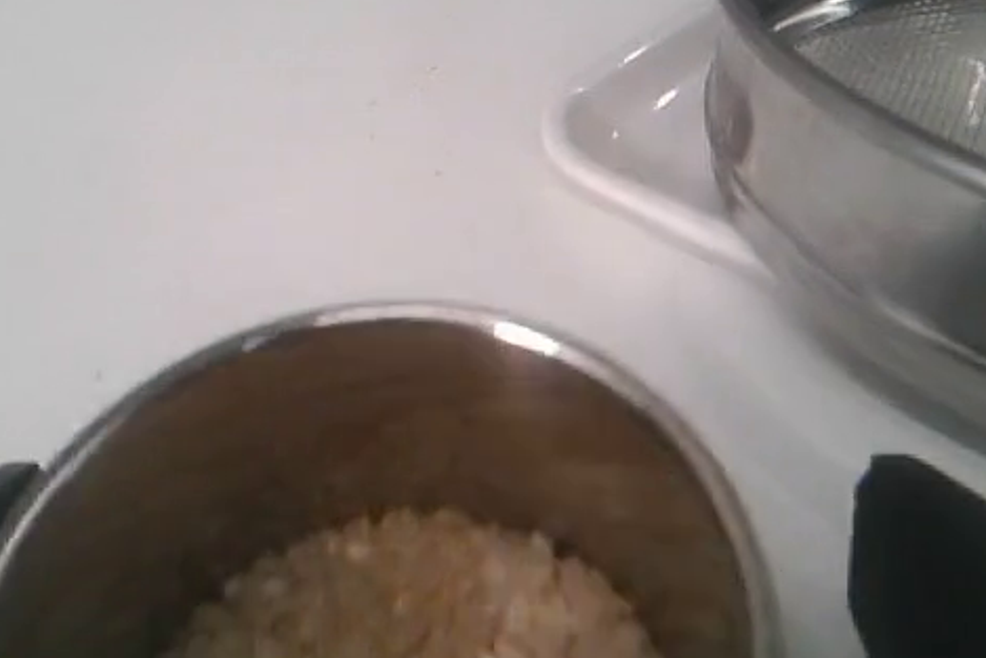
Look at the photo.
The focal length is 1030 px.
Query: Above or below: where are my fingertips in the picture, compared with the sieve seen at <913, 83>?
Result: Below
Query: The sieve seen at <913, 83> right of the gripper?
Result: Yes
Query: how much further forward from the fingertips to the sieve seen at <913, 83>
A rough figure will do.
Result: Approximately 7 inches
